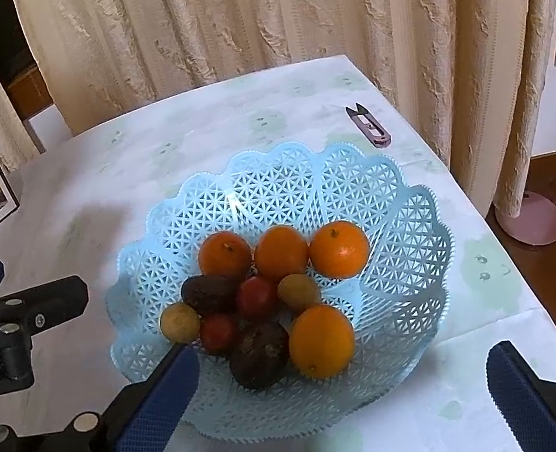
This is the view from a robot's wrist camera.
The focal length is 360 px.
Say how far the light blue lattice basket at 391,212 is from point 254,282. Answer in m. Answer in a sentence. Answer: Going straight from the light blue lattice basket at 391,212 to point 254,282 covers 0.101 metres.
Need depth of point 309,429 from the camera. Answer in m. Answer in a sentence. Answer: The distance between the camera and point 309,429 comes out to 0.129 metres.
How far does the camera sit from the light blue lattice basket at 391,212 in m? Answer in a sentence. Answer: The range from the camera to the light blue lattice basket at 391,212 is 0.233 metres.
what depth is point 548,101 at
Answer in m. Tell me briefly. Answer: From the lens, point 548,101 is about 0.920 metres away.
Of point 270,112 and point 468,6, which sits deeper in the scene? Tell me briefly. Answer: For point 270,112 versus point 468,6, the deeper object is point 468,6.
